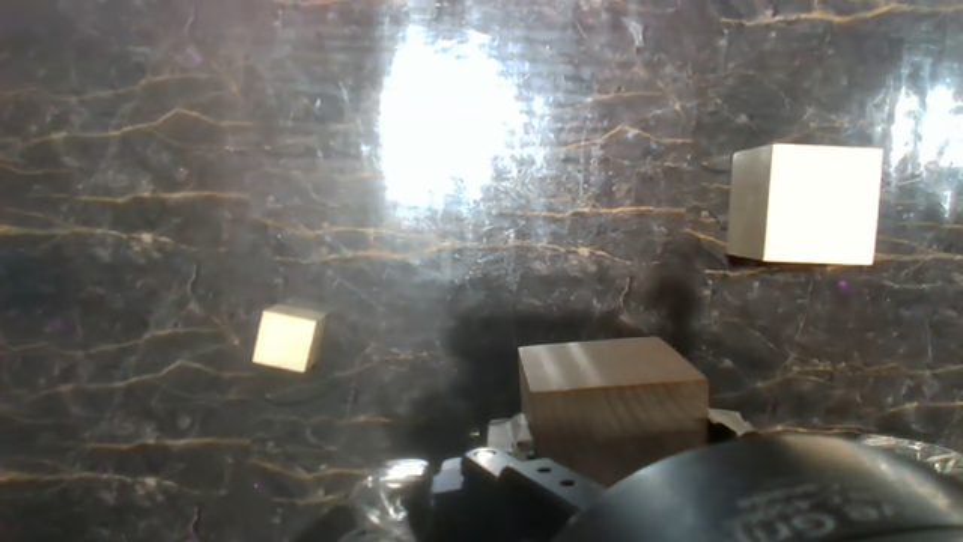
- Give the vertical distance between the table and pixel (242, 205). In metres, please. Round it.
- about 0.00 m
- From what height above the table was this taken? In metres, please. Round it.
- about 0.41 m
